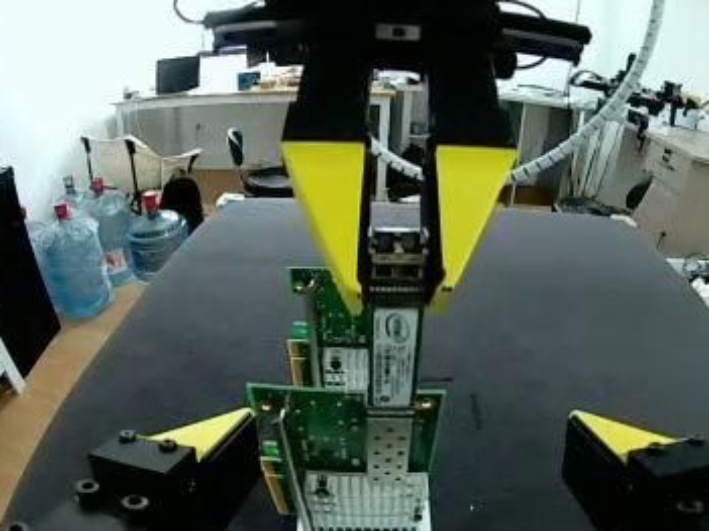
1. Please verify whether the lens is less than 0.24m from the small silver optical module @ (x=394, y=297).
Yep
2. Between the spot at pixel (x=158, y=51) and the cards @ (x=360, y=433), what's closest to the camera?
It's the cards @ (x=360, y=433).
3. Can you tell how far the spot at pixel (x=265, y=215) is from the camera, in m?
Maybe 0.629m.
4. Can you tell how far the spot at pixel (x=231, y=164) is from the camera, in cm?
That's 313.0cm.
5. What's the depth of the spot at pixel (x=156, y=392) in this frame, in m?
I'd estimate 0.321m.
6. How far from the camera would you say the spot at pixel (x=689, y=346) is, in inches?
13.6in or so.
